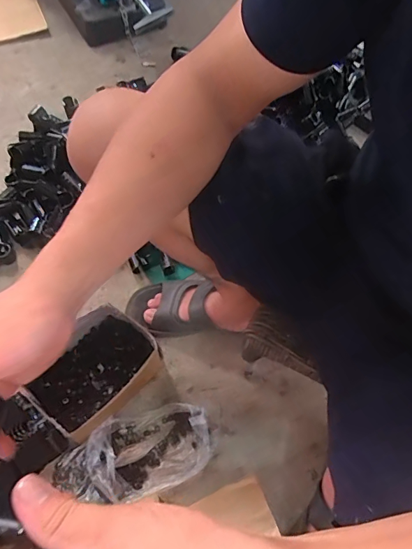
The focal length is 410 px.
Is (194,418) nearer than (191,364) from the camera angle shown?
Yes

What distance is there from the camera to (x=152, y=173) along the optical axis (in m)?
0.350

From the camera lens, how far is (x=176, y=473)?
648mm

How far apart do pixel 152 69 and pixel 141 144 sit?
91.7cm

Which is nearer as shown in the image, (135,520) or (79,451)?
(135,520)

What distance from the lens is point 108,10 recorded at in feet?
3.801

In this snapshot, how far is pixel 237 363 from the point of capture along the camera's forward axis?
2.445ft

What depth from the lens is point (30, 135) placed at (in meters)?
0.953

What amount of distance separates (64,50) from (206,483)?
1.165m

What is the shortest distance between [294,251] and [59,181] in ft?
1.830

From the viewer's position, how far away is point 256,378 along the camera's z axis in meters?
0.734

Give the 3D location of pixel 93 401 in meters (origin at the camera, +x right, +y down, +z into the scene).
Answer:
(-0.194, 0.220, 0.699)

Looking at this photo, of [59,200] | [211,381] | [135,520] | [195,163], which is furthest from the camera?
[59,200]

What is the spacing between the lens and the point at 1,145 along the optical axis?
986 millimetres

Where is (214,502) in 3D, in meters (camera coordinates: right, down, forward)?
(0.011, 0.293, 0.522)

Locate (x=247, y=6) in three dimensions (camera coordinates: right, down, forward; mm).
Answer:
(32, -208, 316)

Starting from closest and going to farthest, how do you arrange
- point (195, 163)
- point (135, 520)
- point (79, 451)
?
1. point (135, 520)
2. point (195, 163)
3. point (79, 451)

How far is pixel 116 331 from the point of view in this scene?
734 mm

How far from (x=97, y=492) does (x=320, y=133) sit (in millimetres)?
856

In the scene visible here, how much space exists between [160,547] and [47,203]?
2.542 feet

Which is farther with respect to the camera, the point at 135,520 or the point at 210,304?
the point at 210,304

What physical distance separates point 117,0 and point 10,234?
759 millimetres

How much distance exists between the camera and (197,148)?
0.364 m
